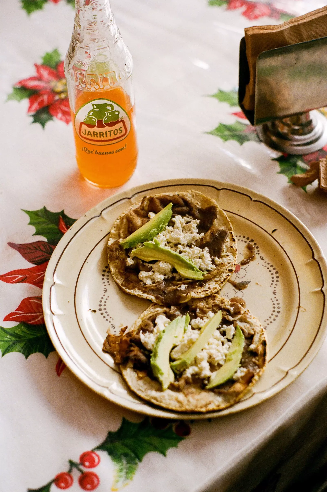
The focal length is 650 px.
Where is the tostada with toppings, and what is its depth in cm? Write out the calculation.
Location: (192, 353)
Edges: (115, 360), (265, 347)
Span in pixels = sqrt((265 - 115)^2 + (360 - 347)^2) = 151 px
Actual span ≈ 11.6 cm
Distance = focal length * actual span / span in pixels = 650 * 11.6 / 151 = 49.9 cm
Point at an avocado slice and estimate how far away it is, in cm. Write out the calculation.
Location: (166, 349)
Edges: (162, 390), (179, 316)
Span in pixels = sqrt((179 - 162)^2 + (390 - 316)^2) = 76 px
Actual span ≈ 5.8 cm
Distance = focal length * actual span / span in pixels = 650 * 5.8 / 76 = 49.6 cm
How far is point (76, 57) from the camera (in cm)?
57.9
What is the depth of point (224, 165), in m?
0.662
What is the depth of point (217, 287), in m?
0.548
